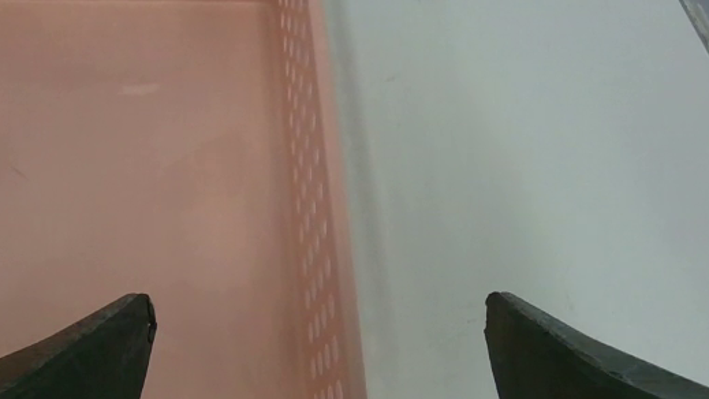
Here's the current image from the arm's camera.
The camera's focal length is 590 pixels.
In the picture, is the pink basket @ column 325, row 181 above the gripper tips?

yes

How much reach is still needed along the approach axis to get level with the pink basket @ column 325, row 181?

around 70 mm

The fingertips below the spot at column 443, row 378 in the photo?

no

